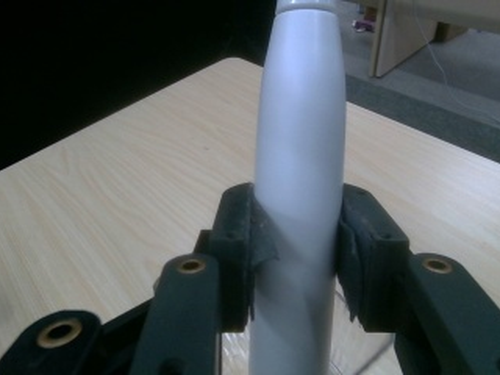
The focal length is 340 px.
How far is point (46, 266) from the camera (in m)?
0.345
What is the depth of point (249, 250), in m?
0.077
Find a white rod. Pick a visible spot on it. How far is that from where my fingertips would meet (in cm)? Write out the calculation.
Where the fingertips would meet: at (288, 207), depth ≈ 11.2 cm
White rod: at (300, 146), depth ≈ 8.8 cm
Forward = object depth - fingertip depth = 8.8 - 11.2 = -2.4 cm
Right of the fingertips ≈ 0.1 cm
Down from the fingertips ≈ -1.7 cm
Straight-line distance = √(forward² + right² + down²) = √((-2.4)² + 0.1² + (-1.7)²) = 2.9 cm
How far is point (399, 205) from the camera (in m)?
0.362
